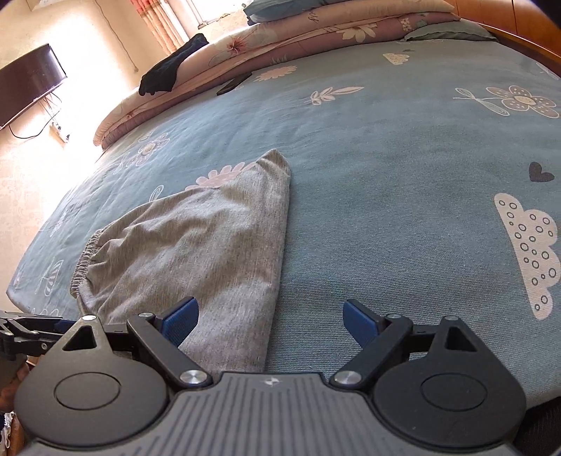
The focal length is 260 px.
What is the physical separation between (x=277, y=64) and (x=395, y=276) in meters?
0.996

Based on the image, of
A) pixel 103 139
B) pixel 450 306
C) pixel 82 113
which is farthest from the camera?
pixel 82 113

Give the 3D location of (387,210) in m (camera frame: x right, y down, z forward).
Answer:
(0.110, -0.029, 0.233)

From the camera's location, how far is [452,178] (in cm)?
22.2

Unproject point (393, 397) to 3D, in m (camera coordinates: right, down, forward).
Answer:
(0.026, 0.034, 0.044)

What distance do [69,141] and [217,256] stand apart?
2.038 meters

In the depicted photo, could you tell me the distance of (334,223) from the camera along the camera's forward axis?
0.249 meters

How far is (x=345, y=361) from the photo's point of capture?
16.7 cm

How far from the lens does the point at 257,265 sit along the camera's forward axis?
228mm

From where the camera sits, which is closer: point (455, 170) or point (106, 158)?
point (455, 170)

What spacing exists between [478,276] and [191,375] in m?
0.209

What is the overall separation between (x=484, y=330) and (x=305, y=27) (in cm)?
104.8

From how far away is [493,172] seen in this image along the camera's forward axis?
203mm

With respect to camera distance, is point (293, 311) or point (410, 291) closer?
point (410, 291)

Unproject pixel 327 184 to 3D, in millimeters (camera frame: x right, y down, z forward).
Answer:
(62, -65, 288)

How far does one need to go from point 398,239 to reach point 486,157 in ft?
0.559

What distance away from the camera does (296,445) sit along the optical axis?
0.118 feet

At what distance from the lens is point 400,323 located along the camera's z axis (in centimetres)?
8.6

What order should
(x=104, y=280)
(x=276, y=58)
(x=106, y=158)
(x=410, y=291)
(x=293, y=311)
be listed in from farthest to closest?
1. (x=106, y=158)
2. (x=276, y=58)
3. (x=104, y=280)
4. (x=293, y=311)
5. (x=410, y=291)

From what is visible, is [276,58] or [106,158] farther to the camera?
[106,158]

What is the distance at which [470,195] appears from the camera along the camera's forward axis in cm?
20.2

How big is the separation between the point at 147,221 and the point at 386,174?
294 mm

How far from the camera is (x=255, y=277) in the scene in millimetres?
224
